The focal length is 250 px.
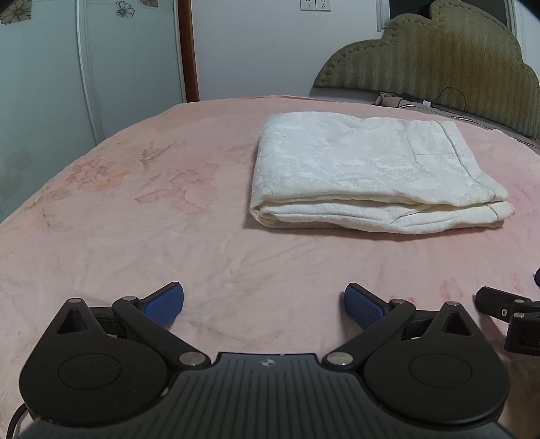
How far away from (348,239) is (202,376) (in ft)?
0.465

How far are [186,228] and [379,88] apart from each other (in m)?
1.436

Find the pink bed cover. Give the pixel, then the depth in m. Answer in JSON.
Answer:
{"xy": [135, 236], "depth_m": 0.177}

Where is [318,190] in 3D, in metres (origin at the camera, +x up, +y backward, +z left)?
(0.026, -0.170, -0.035)

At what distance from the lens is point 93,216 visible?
0.196m

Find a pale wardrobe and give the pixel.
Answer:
(44, 101)

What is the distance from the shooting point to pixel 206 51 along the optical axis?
1258 millimetres

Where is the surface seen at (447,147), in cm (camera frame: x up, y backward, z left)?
(10.3, -25.2, -22.9)

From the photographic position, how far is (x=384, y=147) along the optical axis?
0.251 meters

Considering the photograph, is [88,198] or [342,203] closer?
[342,203]

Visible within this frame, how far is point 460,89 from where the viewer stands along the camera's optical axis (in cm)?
102.5

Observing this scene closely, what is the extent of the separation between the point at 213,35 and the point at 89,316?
1663 mm

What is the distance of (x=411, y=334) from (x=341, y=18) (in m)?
1.584

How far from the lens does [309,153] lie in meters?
0.213

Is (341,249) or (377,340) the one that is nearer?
(377,340)

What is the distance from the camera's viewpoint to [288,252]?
0.166 metres

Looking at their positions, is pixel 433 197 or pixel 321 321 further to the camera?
pixel 433 197

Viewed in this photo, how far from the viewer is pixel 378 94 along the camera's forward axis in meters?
1.212

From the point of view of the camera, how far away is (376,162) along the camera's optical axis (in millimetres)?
209
